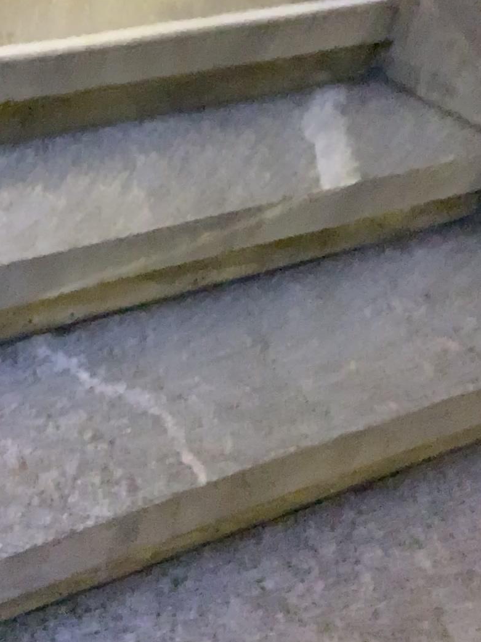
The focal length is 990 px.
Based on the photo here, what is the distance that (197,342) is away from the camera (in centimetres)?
137

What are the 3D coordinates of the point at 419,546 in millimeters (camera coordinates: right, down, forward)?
(222, 279, 1285)

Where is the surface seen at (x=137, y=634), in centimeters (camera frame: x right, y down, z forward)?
(-12, 35, 116)

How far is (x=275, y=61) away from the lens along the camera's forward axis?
1734 mm

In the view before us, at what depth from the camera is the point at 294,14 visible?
1.66m

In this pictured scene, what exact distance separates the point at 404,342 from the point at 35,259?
1.70ft

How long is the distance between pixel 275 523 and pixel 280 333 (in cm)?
26

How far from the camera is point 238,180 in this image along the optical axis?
4.78 feet

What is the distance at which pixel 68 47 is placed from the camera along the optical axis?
151 centimetres

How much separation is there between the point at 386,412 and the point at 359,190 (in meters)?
0.38

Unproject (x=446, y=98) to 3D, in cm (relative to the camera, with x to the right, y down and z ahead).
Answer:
(36, -38, 169)

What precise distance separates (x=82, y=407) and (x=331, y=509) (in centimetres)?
35

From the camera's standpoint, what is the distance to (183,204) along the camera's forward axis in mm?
1389

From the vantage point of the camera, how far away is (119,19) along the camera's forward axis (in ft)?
5.27

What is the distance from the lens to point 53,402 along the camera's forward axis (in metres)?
1.25

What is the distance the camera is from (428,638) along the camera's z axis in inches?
46.0
